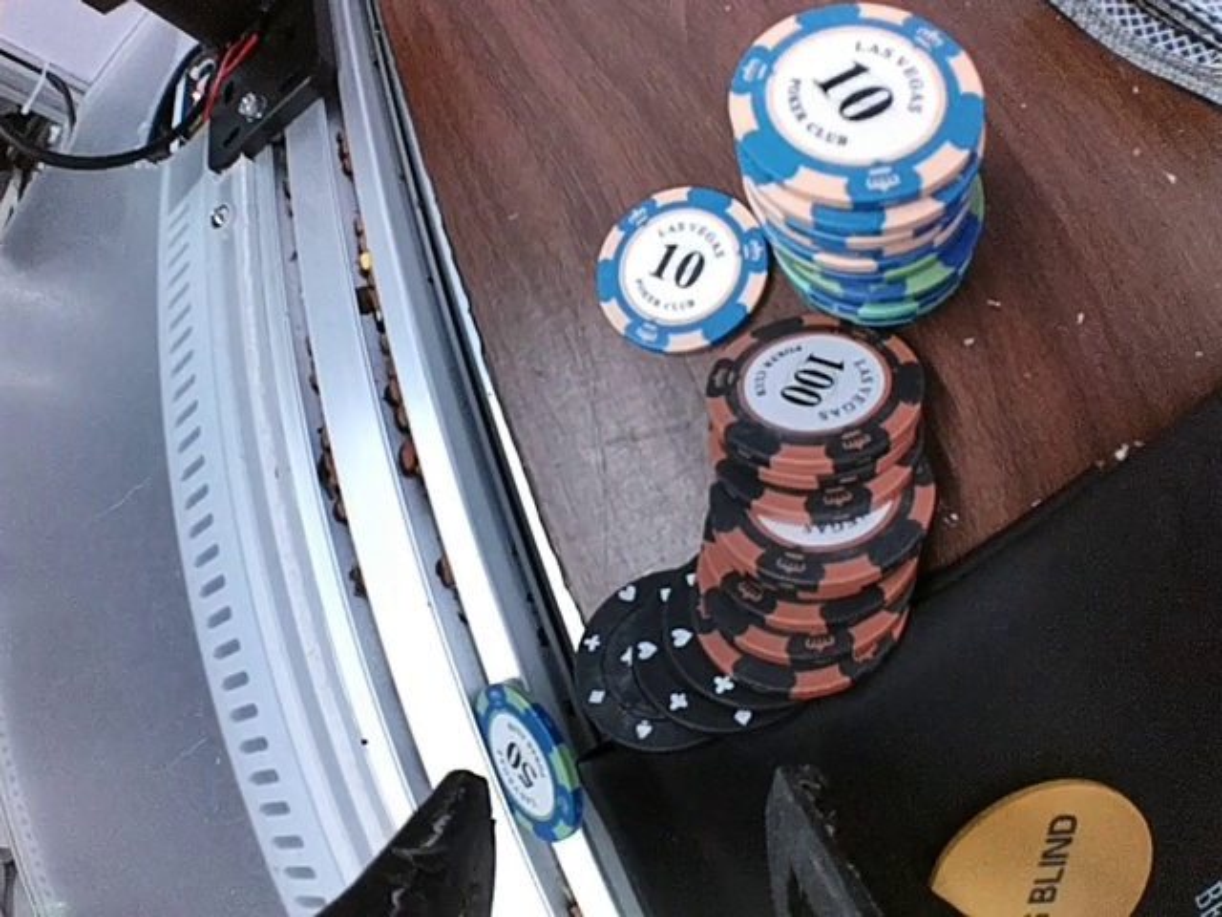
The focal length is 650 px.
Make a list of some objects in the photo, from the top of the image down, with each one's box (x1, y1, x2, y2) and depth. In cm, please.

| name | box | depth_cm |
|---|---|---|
| silver metal rail | [332, 2, 642, 917] | 14.7 |
| green blue poker chip | [729, 4, 985, 210] | 8.4 |
| green blue poker chip | [598, 187, 769, 353] | 13.8 |
| green blue poker chip | [783, 266, 968, 327] | 10.5 |
| black mat | [582, 397, 1222, 917] | 9.3 |
| black poker chip | [663, 564, 792, 713] | 11.5 |
| black poker chip | [575, 571, 708, 753] | 11.8 |
| black poker chip | [617, 583, 796, 736] | 11.4 |
| green blue poker chip | [475, 682, 584, 842] | 13.0 |

